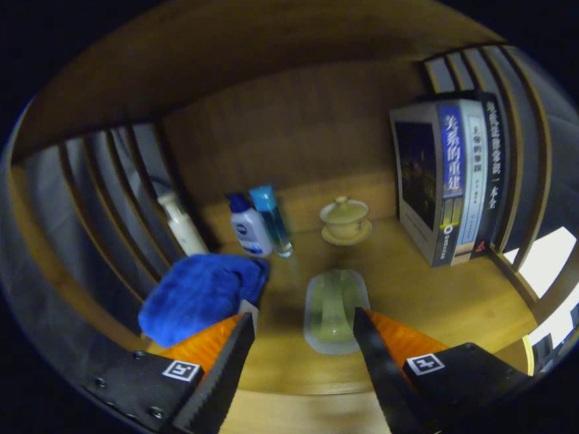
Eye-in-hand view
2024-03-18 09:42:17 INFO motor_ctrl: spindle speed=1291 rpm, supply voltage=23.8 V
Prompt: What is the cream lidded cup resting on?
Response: The cream lidded cup is resting on a matching saucer.

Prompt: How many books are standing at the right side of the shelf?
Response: Three books

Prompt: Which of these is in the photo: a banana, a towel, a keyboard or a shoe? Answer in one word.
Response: Towel

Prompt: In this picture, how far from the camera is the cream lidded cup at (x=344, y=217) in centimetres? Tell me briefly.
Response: Approximately 34.7 centimetres.

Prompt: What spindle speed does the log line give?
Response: 1291 rpm

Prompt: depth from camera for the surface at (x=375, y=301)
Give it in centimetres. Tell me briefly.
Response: Around 24.4 centimetres.

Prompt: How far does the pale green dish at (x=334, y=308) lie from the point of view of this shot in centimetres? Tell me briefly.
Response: The depth is 20.2 centimetres.

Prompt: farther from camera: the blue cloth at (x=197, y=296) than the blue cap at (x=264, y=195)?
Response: No.

